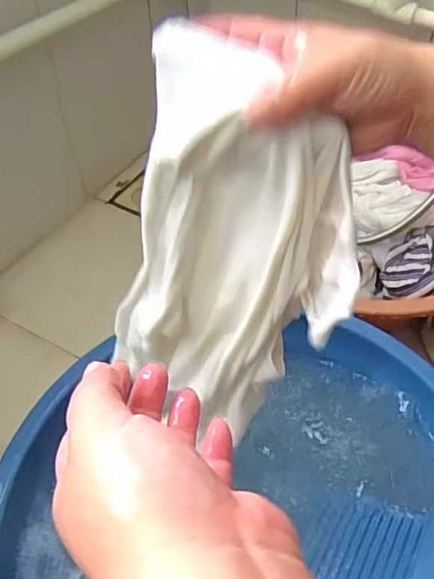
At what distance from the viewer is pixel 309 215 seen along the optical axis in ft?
1.04

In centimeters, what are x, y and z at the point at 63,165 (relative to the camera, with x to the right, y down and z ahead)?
(-27.1, -22.2, 96.4)

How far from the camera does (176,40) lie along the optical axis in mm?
292

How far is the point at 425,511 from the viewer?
0.51 m

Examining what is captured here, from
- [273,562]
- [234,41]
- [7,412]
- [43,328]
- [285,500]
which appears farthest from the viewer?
[43,328]

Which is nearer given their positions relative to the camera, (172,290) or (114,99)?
(172,290)

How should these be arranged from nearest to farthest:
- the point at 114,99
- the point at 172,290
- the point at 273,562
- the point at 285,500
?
1. the point at 273,562
2. the point at 172,290
3. the point at 285,500
4. the point at 114,99

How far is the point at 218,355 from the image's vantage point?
16.13 inches

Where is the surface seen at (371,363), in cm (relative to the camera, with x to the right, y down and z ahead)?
(18.6, 8.8, 61.4)

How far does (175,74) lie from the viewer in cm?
29.8

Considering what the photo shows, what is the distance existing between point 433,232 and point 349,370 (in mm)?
313

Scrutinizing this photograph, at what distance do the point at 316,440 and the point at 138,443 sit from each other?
18.10 inches

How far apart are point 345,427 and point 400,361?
10.0 cm

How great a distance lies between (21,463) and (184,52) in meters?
0.42

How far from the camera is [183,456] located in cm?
16.3

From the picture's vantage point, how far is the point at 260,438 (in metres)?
0.60

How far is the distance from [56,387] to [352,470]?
1.088 feet

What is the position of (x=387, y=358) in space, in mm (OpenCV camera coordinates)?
(201, 82, 602)

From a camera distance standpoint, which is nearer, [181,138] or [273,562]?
[273,562]

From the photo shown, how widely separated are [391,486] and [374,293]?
0.35 meters

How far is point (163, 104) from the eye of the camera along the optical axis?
306 millimetres

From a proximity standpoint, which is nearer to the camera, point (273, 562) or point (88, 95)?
point (273, 562)

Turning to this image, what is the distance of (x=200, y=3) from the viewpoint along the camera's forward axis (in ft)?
3.14
